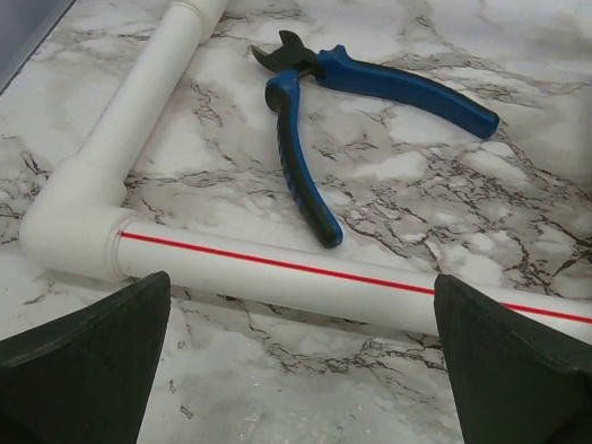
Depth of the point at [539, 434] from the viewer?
7.5 cm.
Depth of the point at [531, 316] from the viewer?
16.6 cm.
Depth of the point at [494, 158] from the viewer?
24.0 cm.
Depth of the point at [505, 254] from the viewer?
21.0 cm.
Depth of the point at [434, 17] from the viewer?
30.7 cm.
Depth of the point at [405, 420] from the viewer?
17.4 cm.
